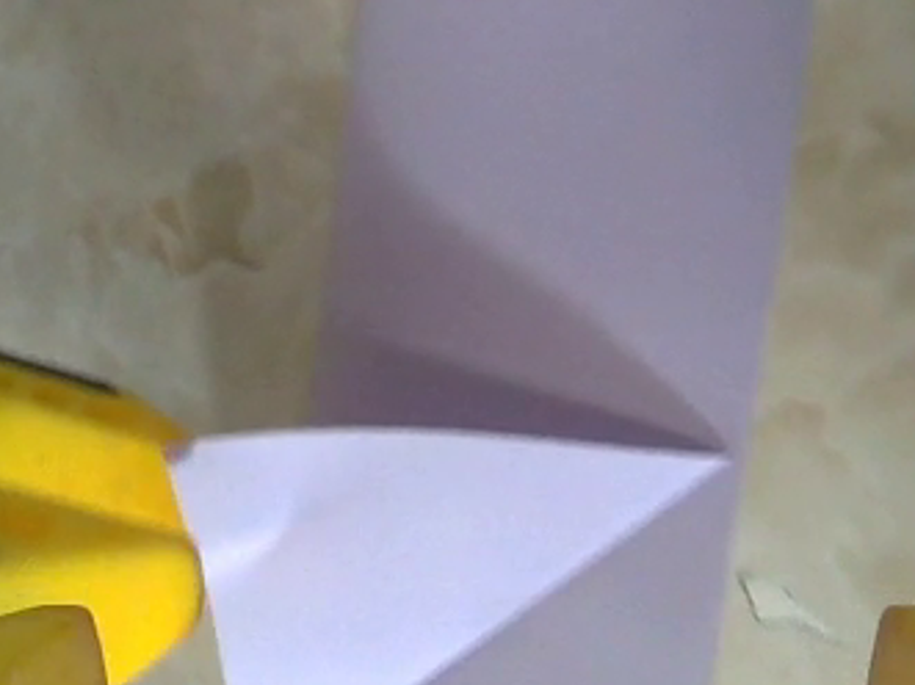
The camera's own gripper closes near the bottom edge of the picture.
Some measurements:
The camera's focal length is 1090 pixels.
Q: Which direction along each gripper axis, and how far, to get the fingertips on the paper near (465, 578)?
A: left by 0.003 m; down by 0.070 m; forward by 0.086 m
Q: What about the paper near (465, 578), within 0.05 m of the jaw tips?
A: no
